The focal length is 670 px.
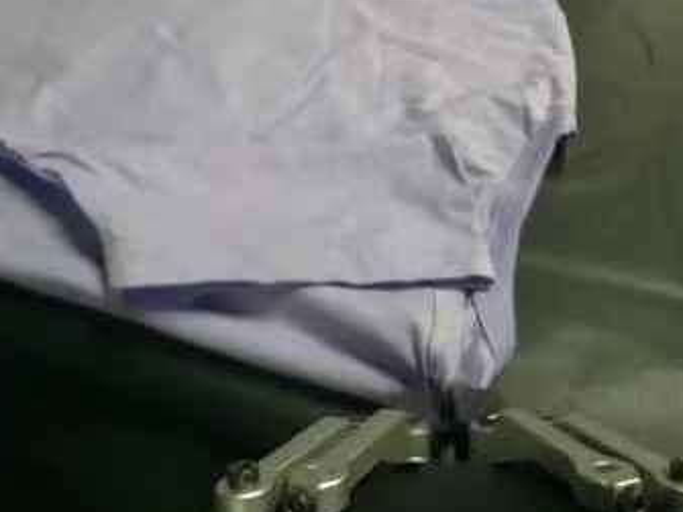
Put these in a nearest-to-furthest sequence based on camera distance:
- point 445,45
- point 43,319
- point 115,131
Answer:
point 43,319
point 115,131
point 445,45

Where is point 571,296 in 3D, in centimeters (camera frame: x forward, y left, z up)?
(27.5, -9.7, -1.7)

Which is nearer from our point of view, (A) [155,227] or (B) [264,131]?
(A) [155,227]

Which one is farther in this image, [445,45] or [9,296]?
[445,45]

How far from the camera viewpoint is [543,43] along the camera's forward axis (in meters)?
0.362

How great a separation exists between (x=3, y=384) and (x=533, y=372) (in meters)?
0.205

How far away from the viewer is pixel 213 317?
262mm

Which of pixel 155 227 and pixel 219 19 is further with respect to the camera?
pixel 219 19

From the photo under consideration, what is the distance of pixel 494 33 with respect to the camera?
0.371 meters

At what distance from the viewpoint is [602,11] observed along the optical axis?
0.407m

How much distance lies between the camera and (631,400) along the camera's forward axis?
243 mm

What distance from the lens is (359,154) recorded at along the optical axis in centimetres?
29.0

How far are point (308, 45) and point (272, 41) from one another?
22mm

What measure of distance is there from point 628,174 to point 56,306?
10.51 inches

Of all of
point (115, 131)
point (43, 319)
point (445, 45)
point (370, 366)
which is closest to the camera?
point (370, 366)

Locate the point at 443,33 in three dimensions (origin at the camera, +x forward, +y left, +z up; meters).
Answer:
(0.372, -0.058, 0.125)

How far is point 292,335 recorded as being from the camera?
0.843 ft

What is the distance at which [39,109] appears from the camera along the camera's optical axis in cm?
33.8

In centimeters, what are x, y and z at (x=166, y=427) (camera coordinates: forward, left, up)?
(26.5, 6.6, -6.5)

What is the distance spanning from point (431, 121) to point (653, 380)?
0.142m

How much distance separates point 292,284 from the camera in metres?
0.255

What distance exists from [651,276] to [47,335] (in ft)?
0.823
